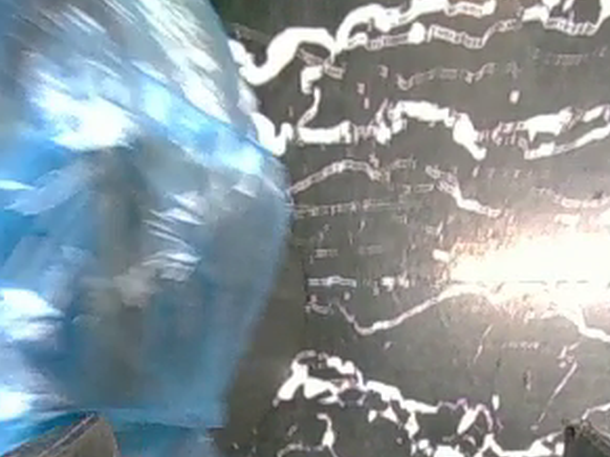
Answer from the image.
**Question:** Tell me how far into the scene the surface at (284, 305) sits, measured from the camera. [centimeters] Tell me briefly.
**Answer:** I'd estimate 43 cm.

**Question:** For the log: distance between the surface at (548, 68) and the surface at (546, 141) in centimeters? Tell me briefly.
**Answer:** About 4 cm.

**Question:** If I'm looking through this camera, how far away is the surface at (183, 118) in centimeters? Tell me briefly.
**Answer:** Somewhere near 16 cm.

